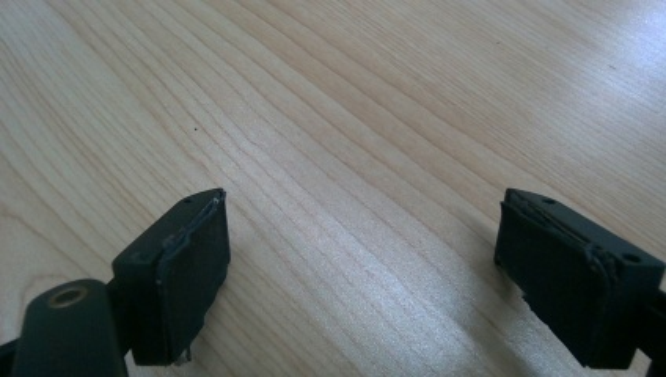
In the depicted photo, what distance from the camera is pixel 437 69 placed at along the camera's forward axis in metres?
0.140

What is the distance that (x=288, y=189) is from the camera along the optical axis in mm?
114

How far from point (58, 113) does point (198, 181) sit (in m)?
0.067

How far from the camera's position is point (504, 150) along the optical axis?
12.1 cm

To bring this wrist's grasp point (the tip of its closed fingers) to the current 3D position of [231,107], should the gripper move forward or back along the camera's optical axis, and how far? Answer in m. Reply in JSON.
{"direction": "forward", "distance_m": 0.019}

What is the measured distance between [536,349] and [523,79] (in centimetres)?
10.1

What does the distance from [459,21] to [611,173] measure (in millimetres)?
89

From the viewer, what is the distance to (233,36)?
0.151 metres

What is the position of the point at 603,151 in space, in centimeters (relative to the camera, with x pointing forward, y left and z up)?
(12.0, -9.6, 1.3)

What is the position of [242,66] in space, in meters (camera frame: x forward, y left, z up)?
(0.142, 0.037, 0.050)

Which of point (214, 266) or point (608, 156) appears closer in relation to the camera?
point (214, 266)

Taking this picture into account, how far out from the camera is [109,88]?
0.136m

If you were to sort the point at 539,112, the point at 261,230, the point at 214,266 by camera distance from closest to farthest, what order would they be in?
1. the point at 214,266
2. the point at 261,230
3. the point at 539,112

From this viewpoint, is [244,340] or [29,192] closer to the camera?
[244,340]

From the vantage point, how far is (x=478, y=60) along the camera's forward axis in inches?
5.61

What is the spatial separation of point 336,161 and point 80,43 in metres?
0.129

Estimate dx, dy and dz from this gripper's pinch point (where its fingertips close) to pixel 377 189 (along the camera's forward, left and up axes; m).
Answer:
(0.001, -0.006, 0.006)

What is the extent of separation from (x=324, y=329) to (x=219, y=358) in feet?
0.095

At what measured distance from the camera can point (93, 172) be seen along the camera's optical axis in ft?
0.387

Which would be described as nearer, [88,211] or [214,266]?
[214,266]

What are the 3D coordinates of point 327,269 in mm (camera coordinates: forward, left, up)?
(101, 1, -24)

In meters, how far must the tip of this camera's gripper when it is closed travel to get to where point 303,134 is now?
0.035

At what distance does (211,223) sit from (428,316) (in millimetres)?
63

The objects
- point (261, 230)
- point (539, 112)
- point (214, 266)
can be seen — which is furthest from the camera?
point (539, 112)

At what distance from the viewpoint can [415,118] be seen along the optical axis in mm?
128

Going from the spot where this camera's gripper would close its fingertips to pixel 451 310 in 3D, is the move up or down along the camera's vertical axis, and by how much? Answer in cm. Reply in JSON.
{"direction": "down", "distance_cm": 2.8}

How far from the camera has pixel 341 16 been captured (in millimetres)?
157
